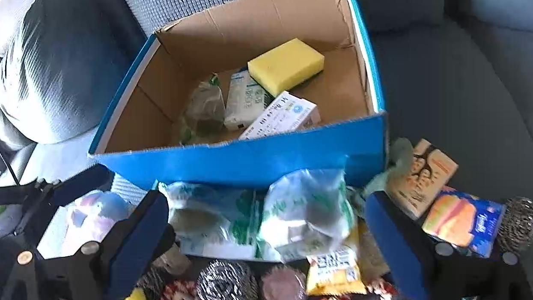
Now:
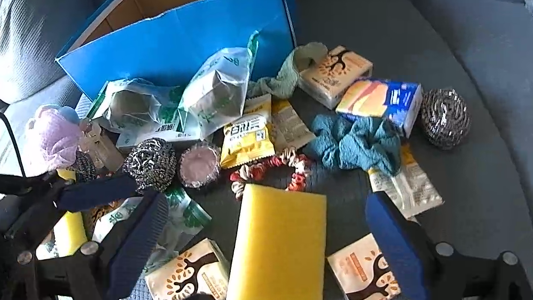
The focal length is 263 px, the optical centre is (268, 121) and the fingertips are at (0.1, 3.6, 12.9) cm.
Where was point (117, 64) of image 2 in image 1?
[170, 169]
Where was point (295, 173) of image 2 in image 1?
out of view
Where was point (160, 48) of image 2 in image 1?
[225, 168]
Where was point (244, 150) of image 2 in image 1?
[333, 285]
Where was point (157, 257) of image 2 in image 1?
out of view
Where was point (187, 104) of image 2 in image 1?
[268, 238]
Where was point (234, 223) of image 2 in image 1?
out of view
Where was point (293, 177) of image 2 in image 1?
out of view
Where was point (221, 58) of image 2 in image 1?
[308, 195]
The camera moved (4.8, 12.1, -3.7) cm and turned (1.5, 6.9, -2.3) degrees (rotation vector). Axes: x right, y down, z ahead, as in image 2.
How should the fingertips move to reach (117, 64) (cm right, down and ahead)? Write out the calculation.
Same point in image 1: (170, 169)
Lens distortion: too large to triangulate
Depth by eye ≈ 27.2 cm
Right of the camera ≈ -18.0 cm
Down from the camera ≈ -6.8 cm
From the fingertips = (right, down, depth) − fingertips = (-18.0, -6.8, 27.2) − (0.1, 3.6, 12.9) = (-18.1, -10.4, 14.3) cm
Between the fingers? no
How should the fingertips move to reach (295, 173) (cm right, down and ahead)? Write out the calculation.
Same point in image 1: out of view, so can't triangulate
Depth by eye ≈ 21.2 cm
Right of the camera = (x − centre x) × depth / focal length = (295 − 268) × 21.2 / 263 = 2.2 cm
Down from the camera = (y − centre y) × depth / focal length = (173 − 121) × 21.2 / 263 = 4.2 cm
From the fingertips = (right, down, depth) − fingertips = (2.2, 4.2, 21.2) − (0.1, 3.6, 12.9) = (2.1, 0.6, 8.3) cm
Between the fingers? no
